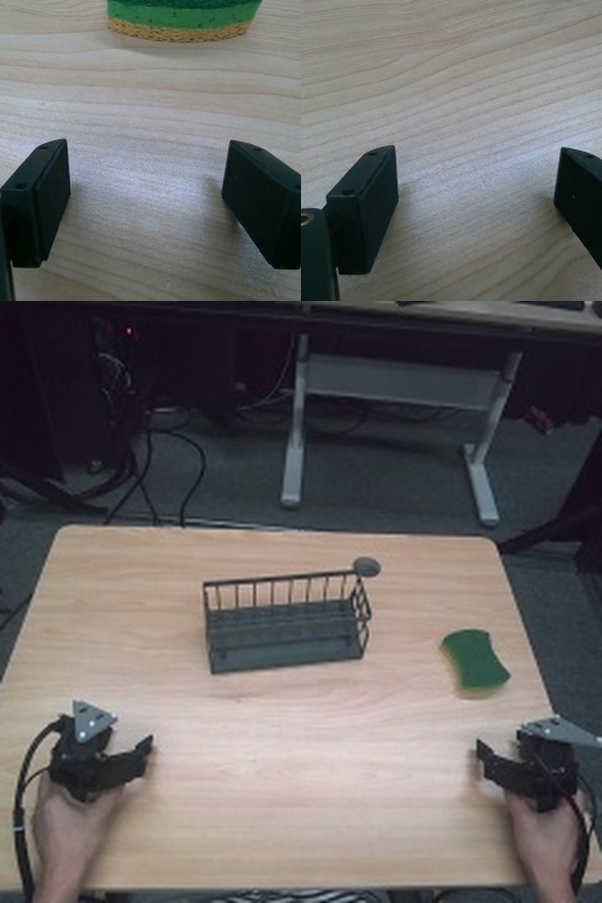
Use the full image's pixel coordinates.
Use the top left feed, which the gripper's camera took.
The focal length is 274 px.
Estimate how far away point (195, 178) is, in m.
0.114
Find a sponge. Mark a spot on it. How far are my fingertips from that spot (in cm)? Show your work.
Where the fingertips would meet: pixel (146, 166), depth ~ 11.2 cm
Sponge: pixel (182, 18), depth ~ 13.9 cm
Ahead = object depth - fingertip depth = 13.9 - 11.2 = 2.7 cm
Right of the fingertips ~ 2.1 cm
Down from the fingertips ~ -7.4 cm
Straight-line distance = sqrt(ahead**2 + right**2 + down**2) = sqrt(2.7**2 + 2.1**2 + (-7.4)**2) = 8.2 cm
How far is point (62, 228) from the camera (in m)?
0.103
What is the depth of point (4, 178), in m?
0.113
